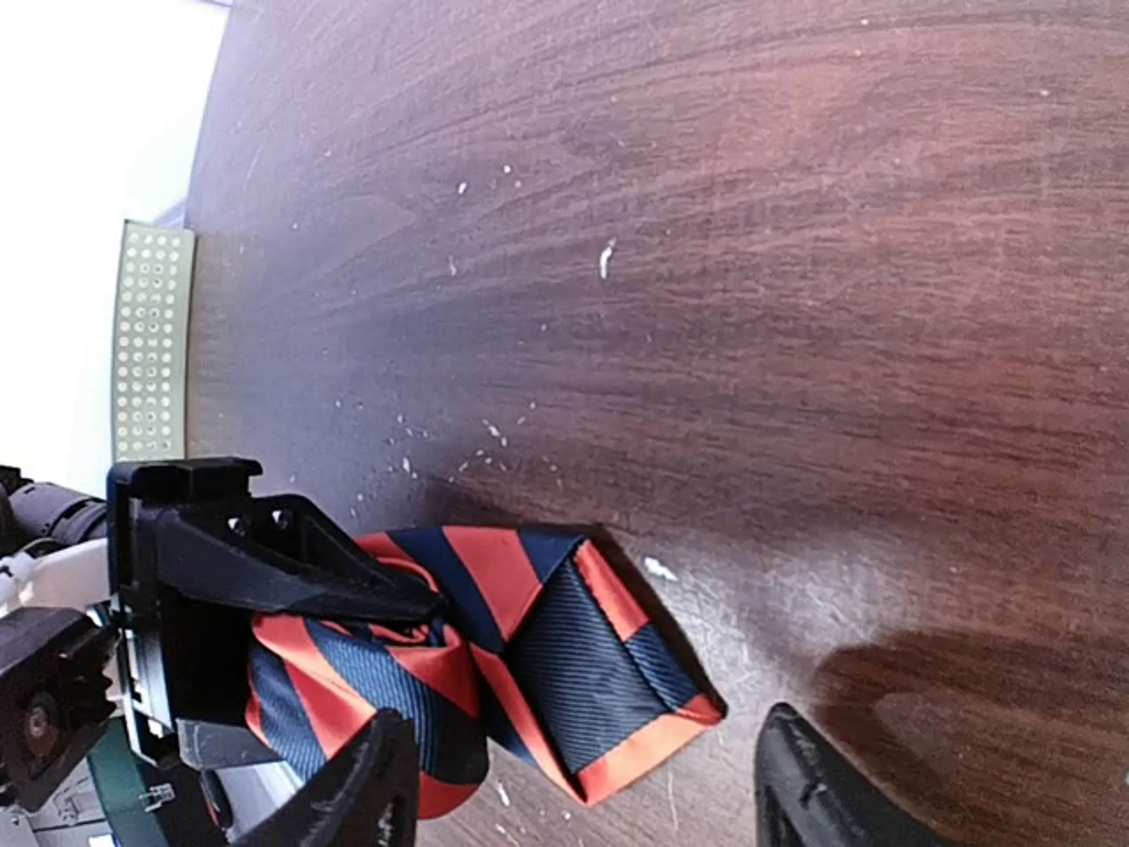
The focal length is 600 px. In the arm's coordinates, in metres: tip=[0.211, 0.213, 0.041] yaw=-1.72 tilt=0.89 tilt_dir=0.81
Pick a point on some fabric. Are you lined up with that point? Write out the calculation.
Fabric: pixel (542, 660)
Going straight down, the gripper lands at: (685, 690)
Gap right in the image ≈ -0.039 m
Gap up in the image ≈ -0.002 m
Image right, in the arm's axes = (cos(yaw), sin(yaw)) = (cos(-1.72), sin(-1.72)) = (-0.149, -0.989)
Image up, in the arm's axes = (-sin(yaw), cos(yaw)) = (0.989, -0.149)
Move = gap right * image right + gap up * image up = -0.039 * (-0.149, -0.989) + (-0.002) * (0.989, -0.149) = (0.004, 0.039) m
Goal = tip + move = (0.211, 0.213) + (0.004, 0.039) = (0.215, 0.252) m
Distance to move = sqrt(0.004^2 + 0.039^2) = 0.039 m
Lined up (within 0.02 m)? 0.039 >= 0.02, so no
